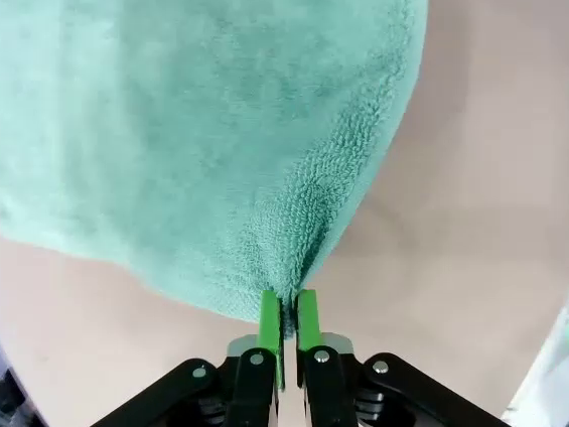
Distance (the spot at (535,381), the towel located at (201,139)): 52.5 centimeters
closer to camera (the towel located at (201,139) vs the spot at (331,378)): The spot at (331,378)
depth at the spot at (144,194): 22.6 centimeters
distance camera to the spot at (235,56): 18.1 centimeters
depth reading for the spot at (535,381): 39.2 centimeters
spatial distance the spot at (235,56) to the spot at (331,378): 16.1 centimeters
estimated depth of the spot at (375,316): 23.2 centimeters
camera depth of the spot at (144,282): 25.7 centimeters
